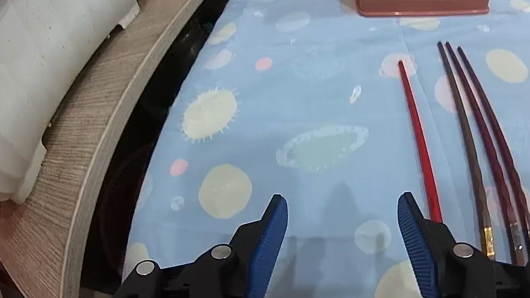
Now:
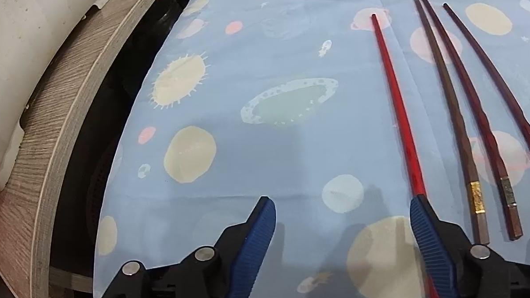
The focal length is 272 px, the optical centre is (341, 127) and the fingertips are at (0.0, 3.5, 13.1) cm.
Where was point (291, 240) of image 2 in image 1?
[325, 274]
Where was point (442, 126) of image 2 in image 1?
[461, 176]
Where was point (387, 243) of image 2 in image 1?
[410, 281]
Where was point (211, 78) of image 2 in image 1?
[244, 116]
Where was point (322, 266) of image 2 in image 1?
out of view
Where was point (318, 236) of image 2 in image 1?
[350, 273]
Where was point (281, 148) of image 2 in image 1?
[316, 192]
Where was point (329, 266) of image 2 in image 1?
out of view
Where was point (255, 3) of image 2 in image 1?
[283, 38]
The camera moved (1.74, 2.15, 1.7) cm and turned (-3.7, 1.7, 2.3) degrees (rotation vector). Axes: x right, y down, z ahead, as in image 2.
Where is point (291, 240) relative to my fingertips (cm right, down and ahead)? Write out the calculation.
Same point in image 1: (325, 274)
Lens distortion: too large to triangulate
Estimated depth ≈ 14.5 cm
Right of the camera ≈ -2.9 cm
Down from the camera ≈ 6.5 cm
From the fingertips = (right, down, depth) - fingertips = (-2.9, 6.5, 14.5) - (0.0, 3.5, 13.1) = (-2.9, 3.0, 1.4) cm
Between the fingers? no
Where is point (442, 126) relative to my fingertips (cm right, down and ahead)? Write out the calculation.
Same point in image 1: (461, 176)
Lens distortion: too large to triangulate
Estimated depth ≈ 17.5 cm
Right of the camera ≈ 6.8 cm
Down from the camera ≈ -0.1 cm
From the fingertips = (right, down, depth) - fingertips = (6.8, -0.1, 17.5) - (0.0, 3.5, 13.1) = (6.8, -3.6, 4.4) cm
Between the fingers? no
